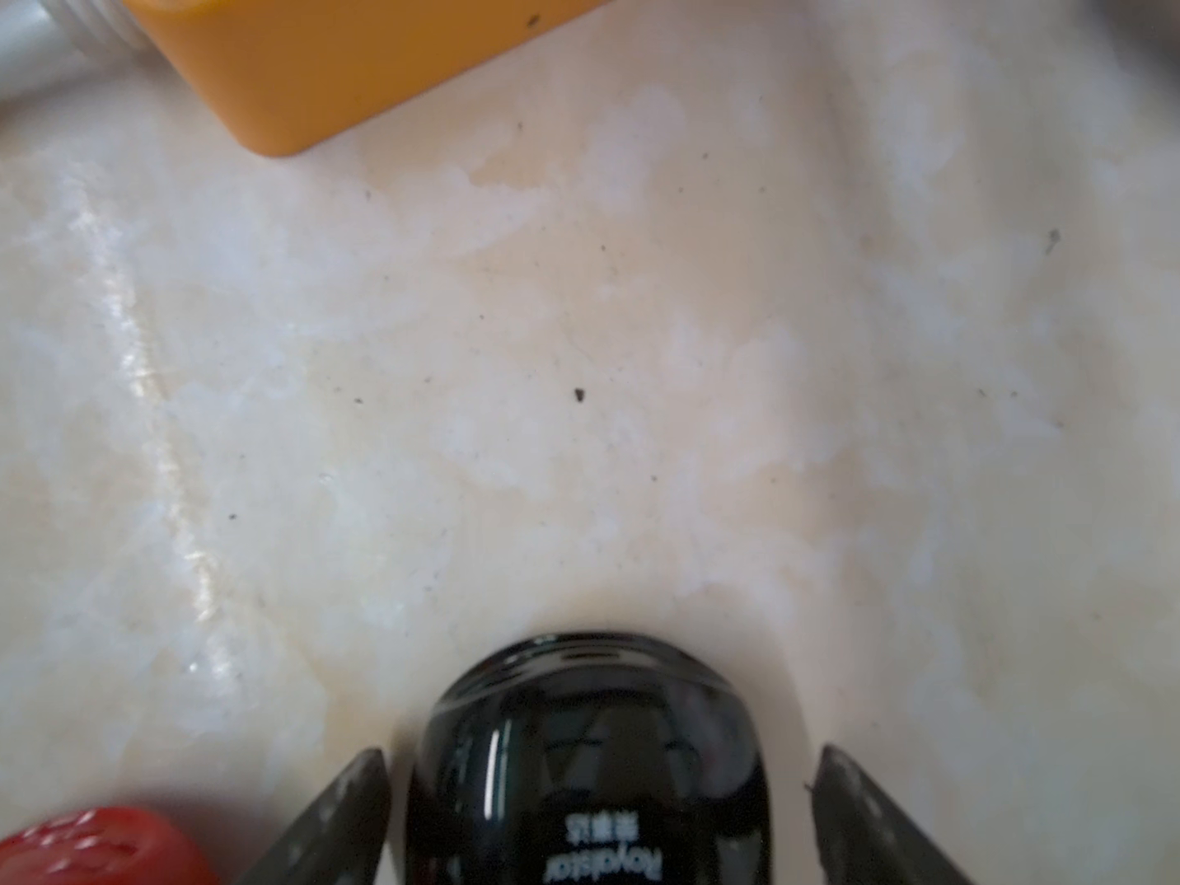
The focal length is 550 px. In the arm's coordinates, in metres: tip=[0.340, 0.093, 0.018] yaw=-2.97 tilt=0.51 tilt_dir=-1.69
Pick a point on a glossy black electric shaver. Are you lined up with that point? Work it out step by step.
Glossy black electric shaver: at (587, 821)
Where the gripper would land: (602, 789)
Gap right in the image ≈ -0.005 m
Gap up in the image ≈ 0.006 m (measured parallel to the ground, though from here the point appears below the landing spot)
Image right, in the arm's axes = (cos(yaw), sin(yaw)) = (cos(-2.97), sin(-2.97)) = (-0.985, -0.171)
Image up, in the arm's axes = (-sin(yaw), cos(yaw)) = (0.171, -0.985)
Move = gap right × image right + gap up × image up = -0.005 × (-0.985, -0.171) + 0.006 × (0.171, -0.985) = (0.006, -0.005) m
Target = tip + move = (0.340, 0.093) + (0.006, -0.005) = (0.346, 0.088) m
Distance to move = √(0.006² + (-0.005)²) = 0.008 m
Lined up (within 0.02 m)? 0.008 < 0.02, so yes
